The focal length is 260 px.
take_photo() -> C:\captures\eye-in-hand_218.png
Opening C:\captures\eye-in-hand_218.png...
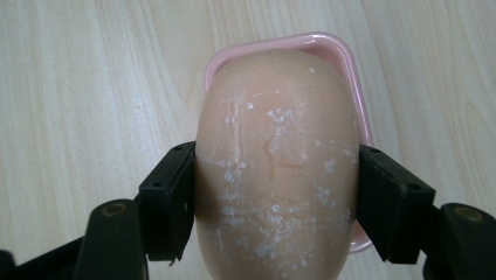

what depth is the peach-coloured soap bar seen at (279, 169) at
roughly 69 mm

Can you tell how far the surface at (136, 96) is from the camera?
roughly 173 mm

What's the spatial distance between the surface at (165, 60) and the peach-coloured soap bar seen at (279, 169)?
roughly 139 mm

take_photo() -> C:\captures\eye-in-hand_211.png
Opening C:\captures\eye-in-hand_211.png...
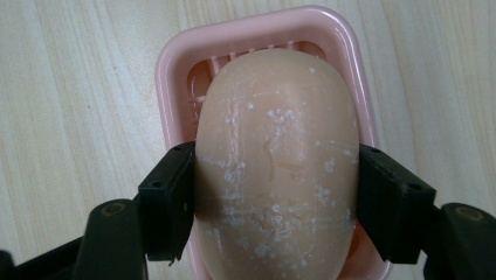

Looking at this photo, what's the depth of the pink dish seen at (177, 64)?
roughly 105 mm

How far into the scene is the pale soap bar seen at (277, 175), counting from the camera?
roughly 74 mm

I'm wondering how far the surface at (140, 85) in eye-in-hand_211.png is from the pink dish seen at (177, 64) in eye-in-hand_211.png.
roughly 45 mm

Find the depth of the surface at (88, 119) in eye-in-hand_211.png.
roughly 140 mm

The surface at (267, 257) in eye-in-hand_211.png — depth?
roughly 75 mm

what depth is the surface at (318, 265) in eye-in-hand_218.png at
roughly 69 mm

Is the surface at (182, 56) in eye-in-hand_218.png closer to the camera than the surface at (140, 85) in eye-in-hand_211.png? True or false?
false

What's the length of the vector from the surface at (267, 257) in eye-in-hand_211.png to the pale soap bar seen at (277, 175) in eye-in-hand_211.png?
roughly 24 mm

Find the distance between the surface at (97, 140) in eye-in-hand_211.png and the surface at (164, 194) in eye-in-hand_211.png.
roughly 98 mm

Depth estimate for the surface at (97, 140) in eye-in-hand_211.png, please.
roughly 139 mm

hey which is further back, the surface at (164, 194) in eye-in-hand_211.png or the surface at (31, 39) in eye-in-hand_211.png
the surface at (31, 39) in eye-in-hand_211.png

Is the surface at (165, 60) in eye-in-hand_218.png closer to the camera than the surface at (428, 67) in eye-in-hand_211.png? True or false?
false

